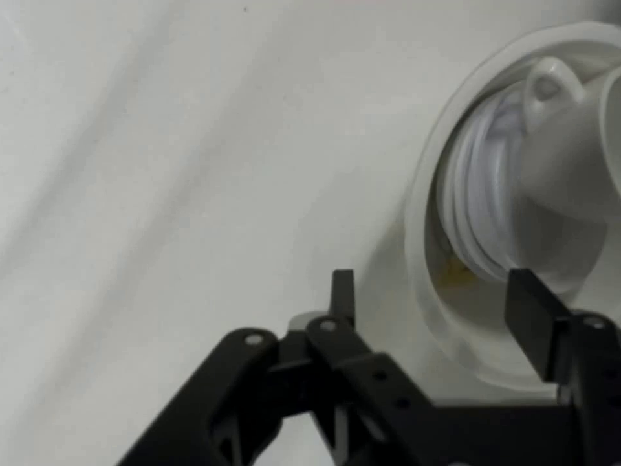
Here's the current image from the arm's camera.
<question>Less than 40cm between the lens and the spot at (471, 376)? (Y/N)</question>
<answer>Y</answer>
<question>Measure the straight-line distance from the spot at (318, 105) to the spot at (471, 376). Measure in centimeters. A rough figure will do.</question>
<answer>~16cm</answer>
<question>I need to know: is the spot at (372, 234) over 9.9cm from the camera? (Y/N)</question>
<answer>Y</answer>
